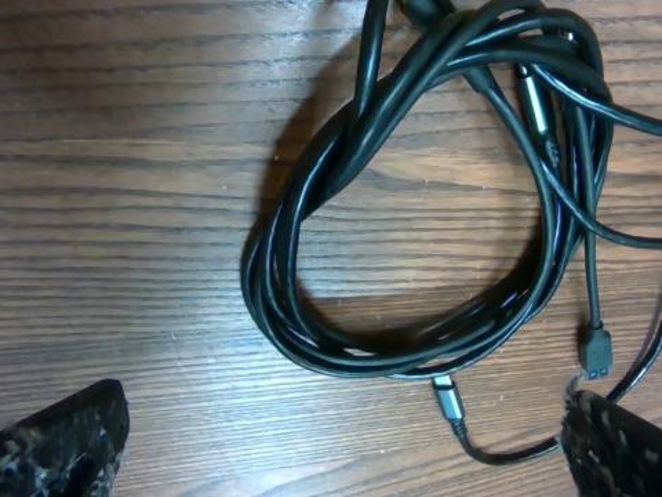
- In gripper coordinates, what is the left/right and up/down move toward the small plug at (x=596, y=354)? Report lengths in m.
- Right: 0.124 m, down: 0.074 m
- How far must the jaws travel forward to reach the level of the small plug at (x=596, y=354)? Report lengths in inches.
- Approximately 4.3 in
